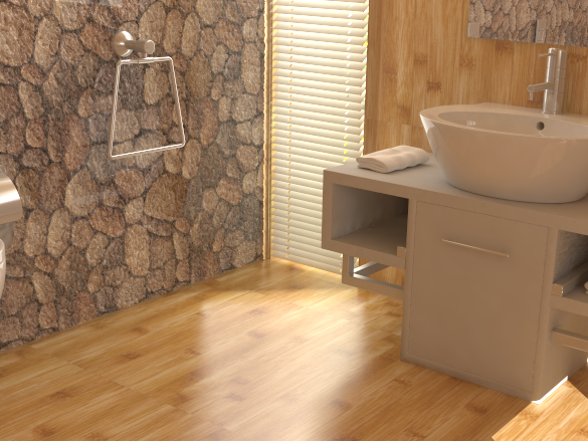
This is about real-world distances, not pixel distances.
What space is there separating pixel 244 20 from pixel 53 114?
90 cm

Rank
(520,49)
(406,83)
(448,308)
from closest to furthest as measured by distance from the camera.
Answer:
1. (448,308)
2. (520,49)
3. (406,83)

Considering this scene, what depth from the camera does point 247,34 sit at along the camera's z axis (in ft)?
11.2

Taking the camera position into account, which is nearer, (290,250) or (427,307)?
(427,307)

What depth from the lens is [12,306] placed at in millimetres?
2828

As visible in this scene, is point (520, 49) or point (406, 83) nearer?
point (520, 49)

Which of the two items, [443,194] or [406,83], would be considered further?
[406,83]

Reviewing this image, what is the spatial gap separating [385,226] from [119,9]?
44.3 inches

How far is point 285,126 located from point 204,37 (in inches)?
20.7

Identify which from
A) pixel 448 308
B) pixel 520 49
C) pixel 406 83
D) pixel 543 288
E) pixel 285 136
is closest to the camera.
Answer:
pixel 543 288

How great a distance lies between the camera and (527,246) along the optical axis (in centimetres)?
246

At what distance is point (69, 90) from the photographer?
2.84 metres

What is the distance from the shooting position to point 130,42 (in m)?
2.92

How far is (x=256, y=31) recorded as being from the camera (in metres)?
3.45

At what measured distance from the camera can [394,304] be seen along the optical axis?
130 inches

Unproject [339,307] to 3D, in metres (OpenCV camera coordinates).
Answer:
(0.17, 0.32, 3.25)

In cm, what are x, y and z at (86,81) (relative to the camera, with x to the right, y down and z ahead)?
(-65, -44, 289)

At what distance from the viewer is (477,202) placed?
2.53m

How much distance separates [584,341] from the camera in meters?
2.43

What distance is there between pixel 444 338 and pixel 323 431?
1.76 ft

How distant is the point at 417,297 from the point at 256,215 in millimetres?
1097

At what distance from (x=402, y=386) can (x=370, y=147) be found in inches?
40.8

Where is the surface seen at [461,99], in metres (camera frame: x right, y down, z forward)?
(0.58, -0.42, 3.05)
